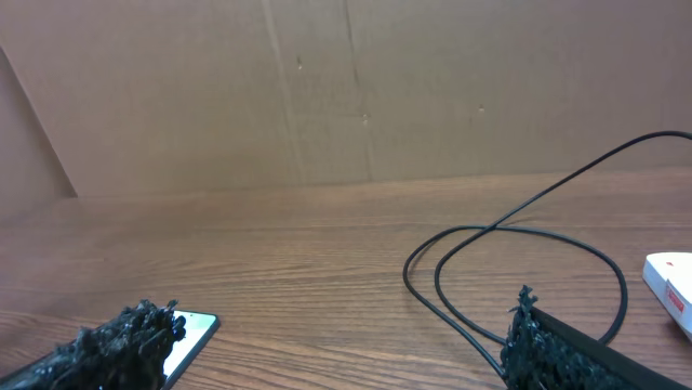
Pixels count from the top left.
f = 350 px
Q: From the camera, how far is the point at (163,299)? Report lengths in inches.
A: 17.4 in
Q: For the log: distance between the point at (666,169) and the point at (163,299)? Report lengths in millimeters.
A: 719 mm
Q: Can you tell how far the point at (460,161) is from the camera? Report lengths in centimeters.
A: 59.7 cm
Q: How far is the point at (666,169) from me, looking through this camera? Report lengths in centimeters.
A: 50.3 cm
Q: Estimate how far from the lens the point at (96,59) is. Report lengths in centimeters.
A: 72.9 cm
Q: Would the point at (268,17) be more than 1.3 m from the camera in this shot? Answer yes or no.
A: no
